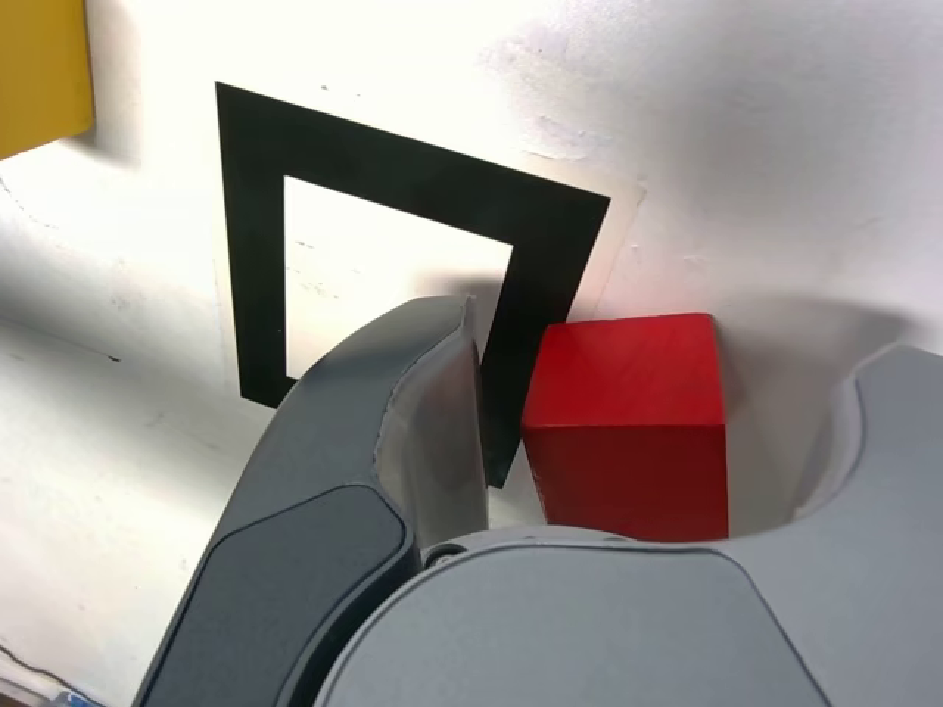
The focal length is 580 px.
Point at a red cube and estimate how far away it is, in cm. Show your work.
Pixel: (629, 426)
Opposite edges: (523, 435), (725, 425)
Size in the image = √((725 - 523)² + (435 - 425)²) = 202 px
Actual size ≈ 3.9 cm
Distance from the camera = focal length × actual size / size in the image = 580 × 3.9 / 202 = 11.2 cm
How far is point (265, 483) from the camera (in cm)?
7.8
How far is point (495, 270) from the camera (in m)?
0.146
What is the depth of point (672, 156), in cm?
11.9
